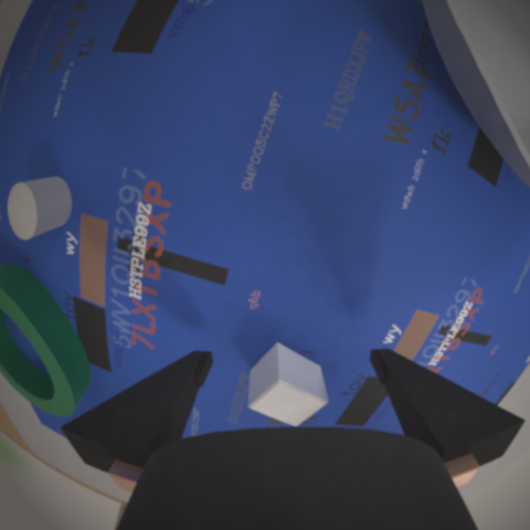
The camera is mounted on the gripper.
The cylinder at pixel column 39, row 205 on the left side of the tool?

yep

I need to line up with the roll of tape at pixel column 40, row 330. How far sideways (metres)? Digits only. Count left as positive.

0.13

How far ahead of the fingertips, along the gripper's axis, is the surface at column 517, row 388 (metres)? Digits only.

0.04

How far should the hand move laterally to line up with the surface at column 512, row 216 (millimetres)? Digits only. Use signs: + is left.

-123

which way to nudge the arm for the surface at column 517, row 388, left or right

right

